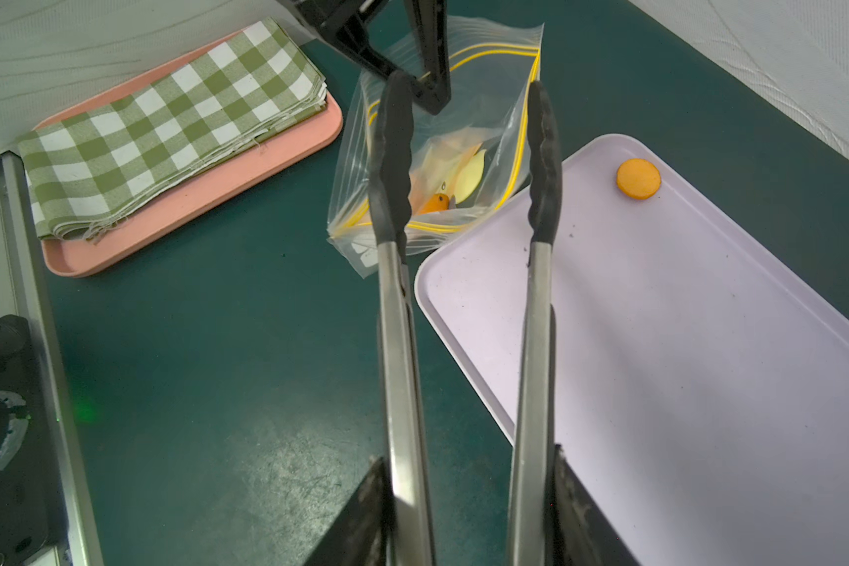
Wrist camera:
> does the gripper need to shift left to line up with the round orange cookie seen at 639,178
no
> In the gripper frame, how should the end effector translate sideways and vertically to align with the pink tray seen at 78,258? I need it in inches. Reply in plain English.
To center the pink tray seen at 78,258 on the tool axis, the gripper moves 14.8 inches left and 1.2 inches down.
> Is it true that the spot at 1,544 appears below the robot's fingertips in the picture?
Yes.
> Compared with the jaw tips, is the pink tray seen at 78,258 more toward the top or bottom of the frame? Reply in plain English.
The pink tray seen at 78,258 is closer to the top edge than the jaw tips.
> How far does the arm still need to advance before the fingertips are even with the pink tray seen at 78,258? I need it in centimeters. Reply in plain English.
The approach-axis offset between the TCP and the pink tray seen at 78,258 is 23.3 centimeters.
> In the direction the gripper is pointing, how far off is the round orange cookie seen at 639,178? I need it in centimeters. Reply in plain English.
The forward distance from the fingertips along the tool axis to the round orange cookie seen at 639,178 is 27.9 centimeters.
